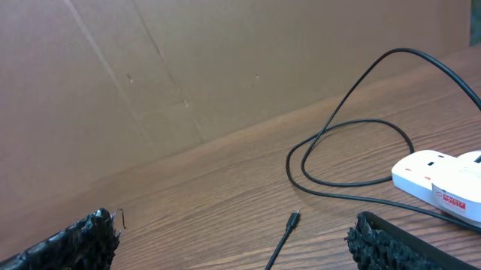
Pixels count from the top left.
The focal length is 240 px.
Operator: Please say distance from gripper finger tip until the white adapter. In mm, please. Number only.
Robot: 256
